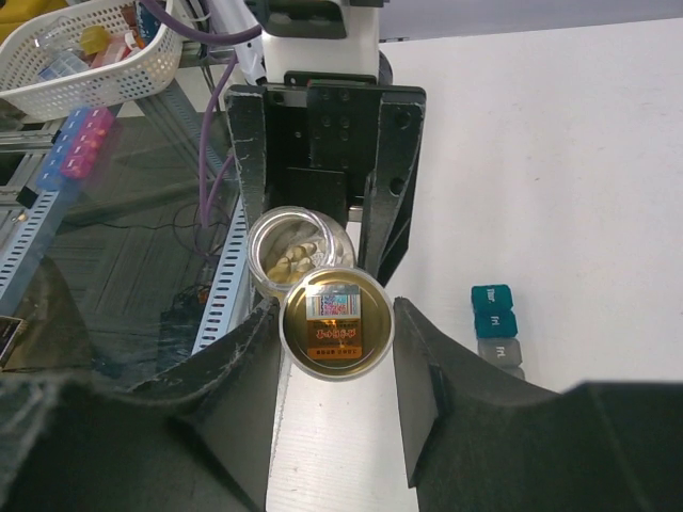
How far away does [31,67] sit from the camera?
79.3 cm

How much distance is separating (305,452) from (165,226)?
0.393 meters

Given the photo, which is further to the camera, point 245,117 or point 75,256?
point 75,256

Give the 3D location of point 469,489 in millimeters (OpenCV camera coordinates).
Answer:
(21, 38, 68)

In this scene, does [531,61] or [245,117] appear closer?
[245,117]

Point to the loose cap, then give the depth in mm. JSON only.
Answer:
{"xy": [336, 321], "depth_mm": 137}

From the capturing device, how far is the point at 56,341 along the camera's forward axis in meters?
0.548

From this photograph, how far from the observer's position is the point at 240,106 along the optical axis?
0.677ft

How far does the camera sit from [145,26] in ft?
2.442

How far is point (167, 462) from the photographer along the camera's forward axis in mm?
57

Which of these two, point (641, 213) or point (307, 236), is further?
point (641, 213)

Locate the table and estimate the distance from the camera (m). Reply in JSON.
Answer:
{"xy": [555, 160], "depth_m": 0.522}

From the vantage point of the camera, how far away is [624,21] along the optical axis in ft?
2.097

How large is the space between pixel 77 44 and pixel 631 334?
3.438ft

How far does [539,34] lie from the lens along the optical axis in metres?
0.634

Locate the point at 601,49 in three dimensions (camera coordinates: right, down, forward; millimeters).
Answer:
(375, -304, 596)

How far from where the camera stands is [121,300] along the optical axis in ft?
1.852

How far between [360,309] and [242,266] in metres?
0.430

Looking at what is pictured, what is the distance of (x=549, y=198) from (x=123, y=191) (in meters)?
0.636
